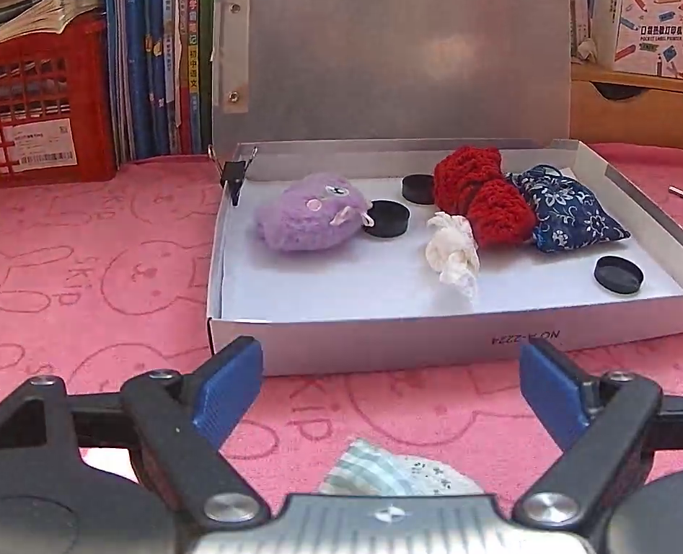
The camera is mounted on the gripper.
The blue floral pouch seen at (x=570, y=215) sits 33.8 centimetres from the camera.
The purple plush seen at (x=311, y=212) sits 32.3 centimetres from the camera.
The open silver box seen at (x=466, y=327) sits 24.4 centimetres from the camera.
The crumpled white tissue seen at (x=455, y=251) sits 30.6 centimetres from the camera.
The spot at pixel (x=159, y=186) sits 42.3 centimetres from the camera.
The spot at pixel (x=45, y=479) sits 6.5 centimetres from the camera.
